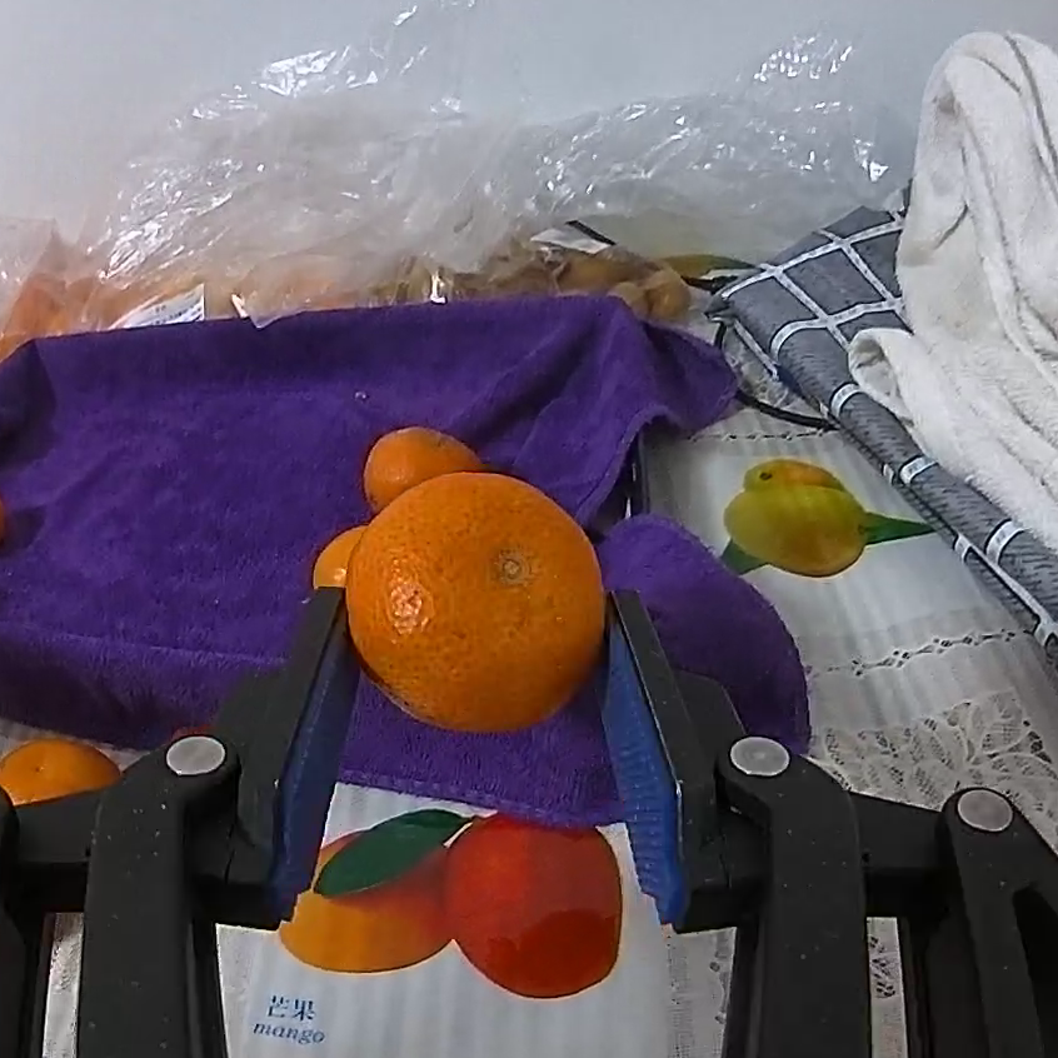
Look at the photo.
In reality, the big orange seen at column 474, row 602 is four centimetres wide.
